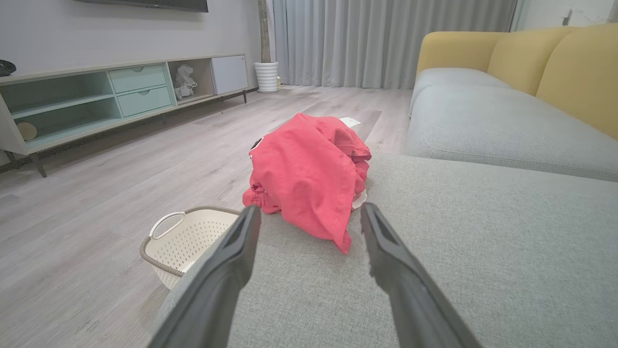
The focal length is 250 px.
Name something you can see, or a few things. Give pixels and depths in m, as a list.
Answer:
- low TV cabinet (106, 95): 1.585 m
- garment (309, 174): 0.294 m

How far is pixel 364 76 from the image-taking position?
3.770 metres

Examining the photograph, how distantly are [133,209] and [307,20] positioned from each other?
3667 millimetres

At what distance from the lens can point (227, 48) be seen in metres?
2.981

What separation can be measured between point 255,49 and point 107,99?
89.35 inches

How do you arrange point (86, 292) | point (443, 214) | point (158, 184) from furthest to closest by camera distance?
point (158, 184) → point (86, 292) → point (443, 214)

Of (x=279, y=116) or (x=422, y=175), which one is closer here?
(x=422, y=175)

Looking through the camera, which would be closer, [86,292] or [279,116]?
[86,292]

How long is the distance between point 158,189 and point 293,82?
134.02 inches

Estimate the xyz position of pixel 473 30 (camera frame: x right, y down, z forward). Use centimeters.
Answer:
(200.5, -174.8, 311.5)

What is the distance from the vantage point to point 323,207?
278mm

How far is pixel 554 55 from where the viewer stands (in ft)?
4.057

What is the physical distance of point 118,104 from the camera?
1.646 metres

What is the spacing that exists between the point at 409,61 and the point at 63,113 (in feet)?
12.106

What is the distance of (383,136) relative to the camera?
71.31 inches

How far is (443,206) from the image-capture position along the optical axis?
1.100 ft

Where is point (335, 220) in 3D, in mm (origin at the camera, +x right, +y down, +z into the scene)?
(28, 49, 263)

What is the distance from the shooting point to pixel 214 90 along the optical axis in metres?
2.438
